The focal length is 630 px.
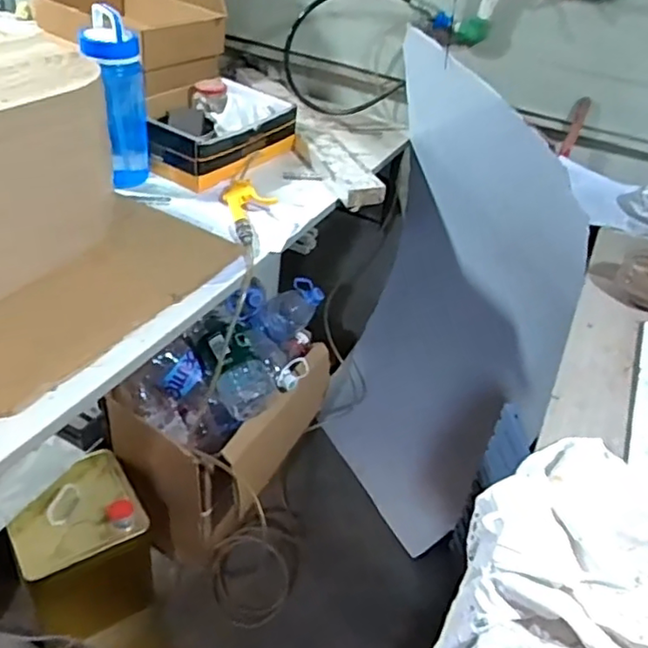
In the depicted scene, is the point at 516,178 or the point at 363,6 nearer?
the point at 516,178

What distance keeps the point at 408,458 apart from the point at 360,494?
8.02 inches

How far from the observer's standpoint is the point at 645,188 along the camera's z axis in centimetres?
127.5

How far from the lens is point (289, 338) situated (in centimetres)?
150.1

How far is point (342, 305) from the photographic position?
1909 mm

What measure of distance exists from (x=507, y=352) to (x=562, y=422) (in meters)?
0.743

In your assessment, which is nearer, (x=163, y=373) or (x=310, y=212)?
(x=310, y=212)

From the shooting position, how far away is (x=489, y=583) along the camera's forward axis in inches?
22.86

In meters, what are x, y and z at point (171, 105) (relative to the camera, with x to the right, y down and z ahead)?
(-0.332, -0.473, 1.367)

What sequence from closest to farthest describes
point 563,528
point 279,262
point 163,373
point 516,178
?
point 563,528 < point 516,178 < point 163,373 < point 279,262

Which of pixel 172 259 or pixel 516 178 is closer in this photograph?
pixel 172 259

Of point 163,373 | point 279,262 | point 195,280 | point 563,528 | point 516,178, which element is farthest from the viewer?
point 279,262

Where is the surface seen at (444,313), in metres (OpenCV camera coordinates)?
(0.323, -0.027, 1.686)

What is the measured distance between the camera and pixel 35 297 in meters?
0.877

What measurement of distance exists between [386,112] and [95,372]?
3.857ft

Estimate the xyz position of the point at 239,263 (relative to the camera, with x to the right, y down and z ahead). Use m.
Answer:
(-0.135, -0.098, 1.015)

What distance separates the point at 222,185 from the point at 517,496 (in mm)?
819

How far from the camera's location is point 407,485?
6.026 ft

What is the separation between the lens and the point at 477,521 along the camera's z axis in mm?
665

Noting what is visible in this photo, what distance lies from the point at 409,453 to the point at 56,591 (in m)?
0.976

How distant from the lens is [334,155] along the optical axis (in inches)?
52.81

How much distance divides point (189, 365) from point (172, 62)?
722mm

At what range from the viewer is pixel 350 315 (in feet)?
6.317
